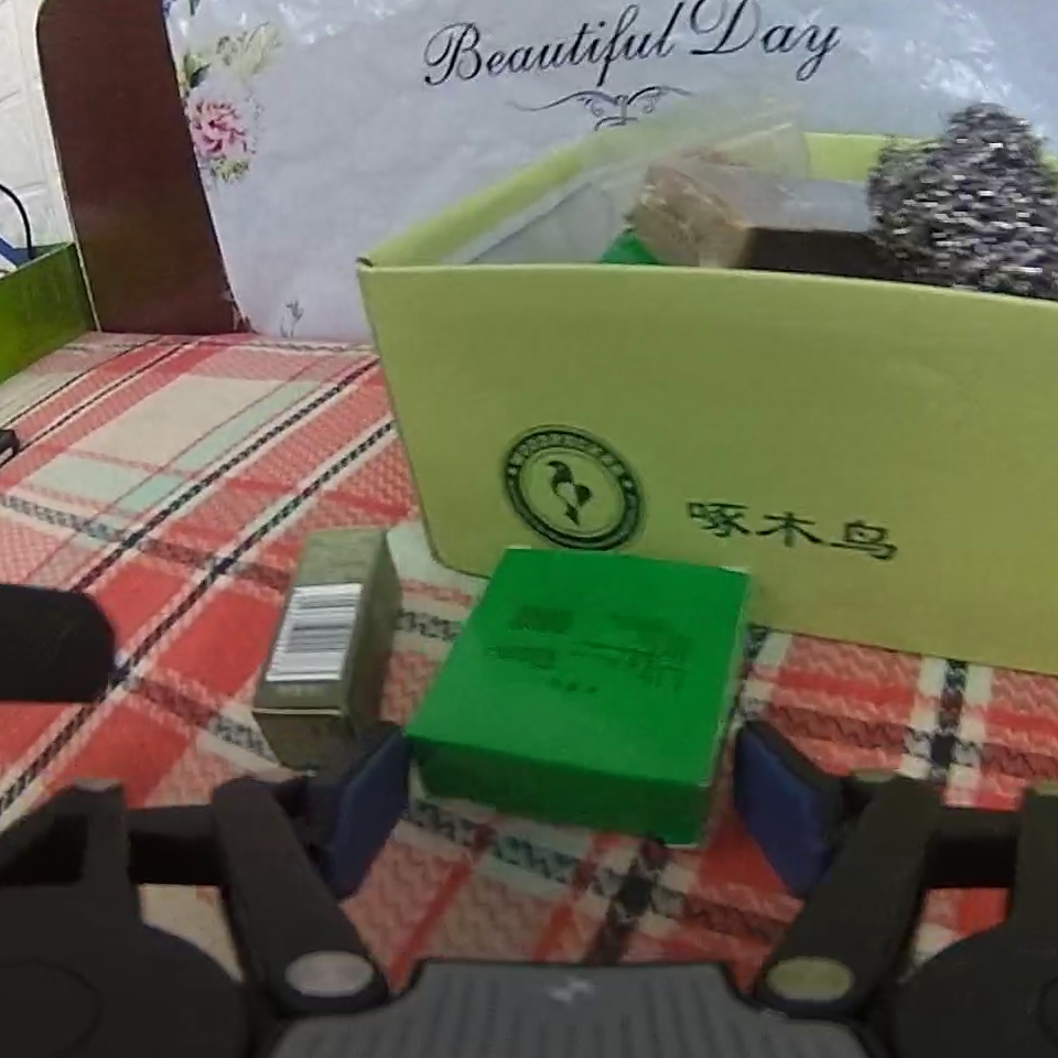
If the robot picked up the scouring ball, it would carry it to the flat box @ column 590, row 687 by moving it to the left in the frame.
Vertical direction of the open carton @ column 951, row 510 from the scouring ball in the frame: down
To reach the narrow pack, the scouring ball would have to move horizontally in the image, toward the left.
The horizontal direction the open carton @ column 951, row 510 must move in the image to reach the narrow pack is left.
